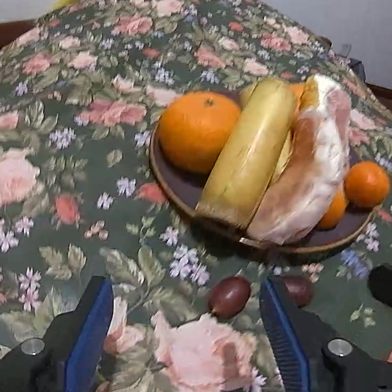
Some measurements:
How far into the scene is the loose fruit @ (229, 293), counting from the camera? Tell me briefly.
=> The scene depth at the loose fruit @ (229, 293) is 17.9 cm.
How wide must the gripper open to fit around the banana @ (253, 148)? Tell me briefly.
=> The banana @ (253, 148) is approximately 3.5 cm in width.
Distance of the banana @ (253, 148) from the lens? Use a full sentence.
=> Seen from the camera, the banana @ (253, 148) lies at a depth of 19.5 cm.
